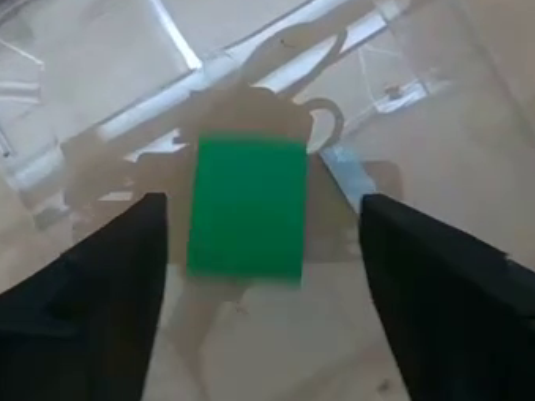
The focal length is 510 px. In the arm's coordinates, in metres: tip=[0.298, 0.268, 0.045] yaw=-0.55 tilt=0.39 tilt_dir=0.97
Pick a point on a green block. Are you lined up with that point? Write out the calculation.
Green block: pixel (248, 215)
Going straight down, the gripper lands at: (253, 214)
Offset right in the picture ≈ -0.001 m
Offset up in the picture ≈ 0.000 m
Picture right, in the arm's axes = (cos(yaw), sin(yaw)) = (cos(-0.55), sin(-0.55)) = (0.853, -0.523)
Picture up, in the arm's axes = (-sin(yaw), cos(yaw)) = (0.523, 0.853)
Move = offset right × picture right + offset up × picture up = -0.001 × (0.853, -0.523) + 0.000 × (0.523, 0.853) = (-0.001, 0.001) m
New position = tip + move = (0.298, 0.268) + (-0.001, 0.001) = (0.297, 0.269) m
Length of the move = √((-0.001)² + 0.001²) = 0.001 m
Lined up (within 0.02 m)? 0.001 < 0.02, so yes
